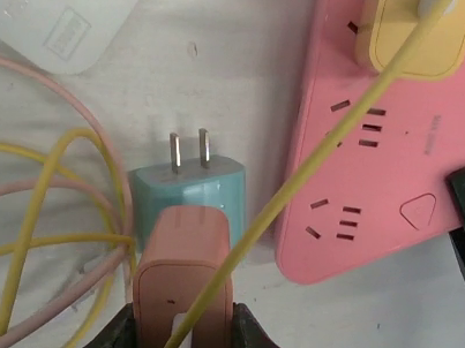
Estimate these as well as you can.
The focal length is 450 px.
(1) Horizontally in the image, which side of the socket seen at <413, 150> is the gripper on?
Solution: left
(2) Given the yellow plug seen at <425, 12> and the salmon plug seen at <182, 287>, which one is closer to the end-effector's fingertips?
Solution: the salmon plug
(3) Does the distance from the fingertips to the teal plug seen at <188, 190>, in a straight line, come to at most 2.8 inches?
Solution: yes
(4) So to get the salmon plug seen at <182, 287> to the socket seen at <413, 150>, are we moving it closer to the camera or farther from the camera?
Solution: farther
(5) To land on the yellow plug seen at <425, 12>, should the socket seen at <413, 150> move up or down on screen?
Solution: up
